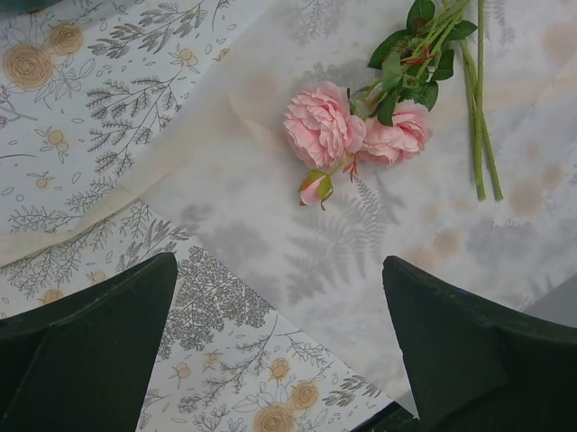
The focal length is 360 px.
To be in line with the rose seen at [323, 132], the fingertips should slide 0.035 metres right.
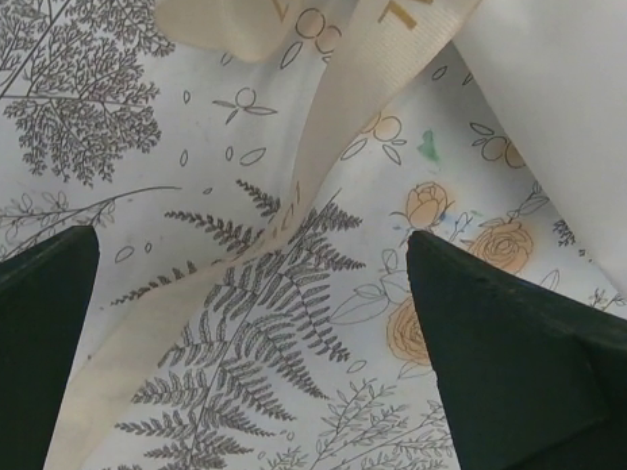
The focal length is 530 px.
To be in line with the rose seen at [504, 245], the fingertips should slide 0.099 metres right.
